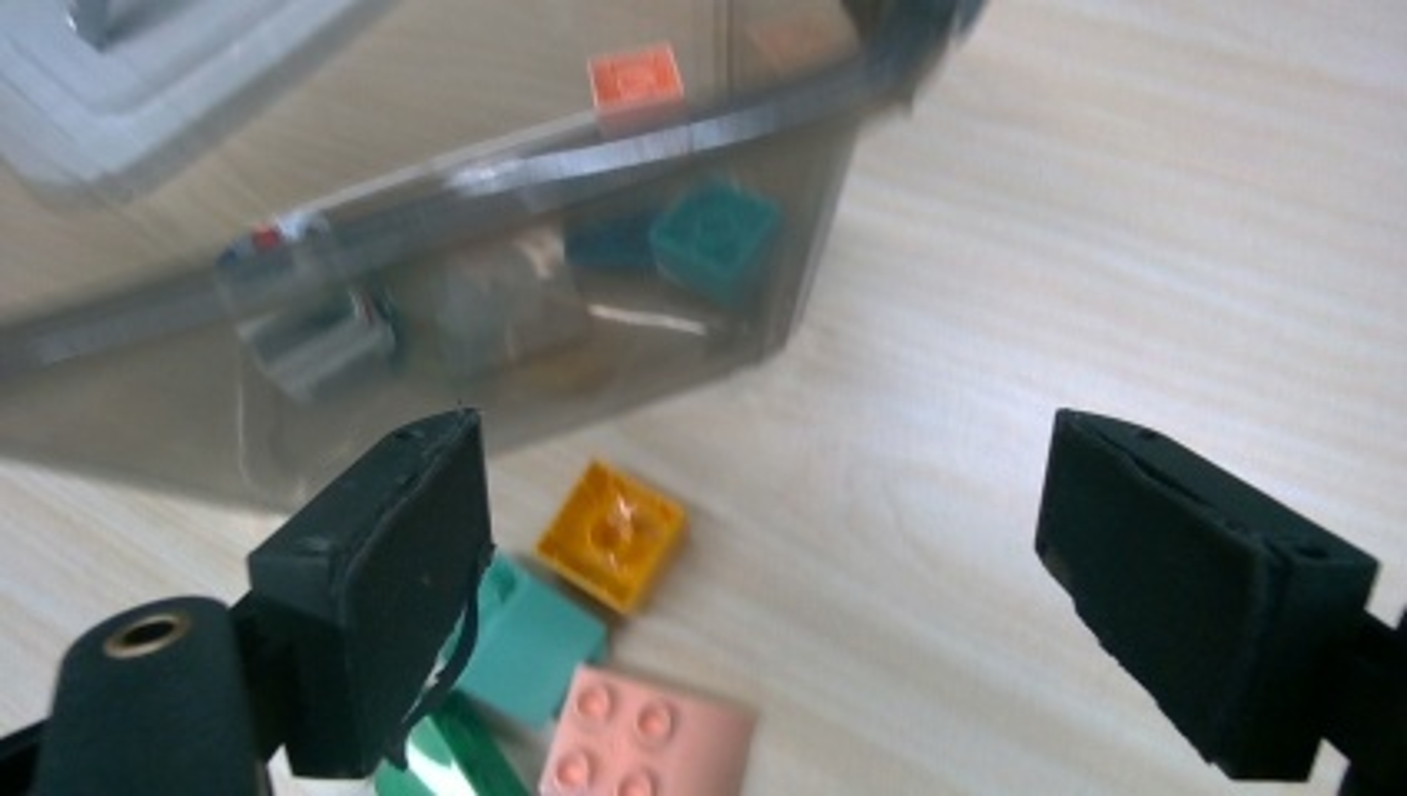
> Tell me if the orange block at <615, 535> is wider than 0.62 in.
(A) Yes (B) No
A
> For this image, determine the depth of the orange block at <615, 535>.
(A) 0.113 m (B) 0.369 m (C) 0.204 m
C
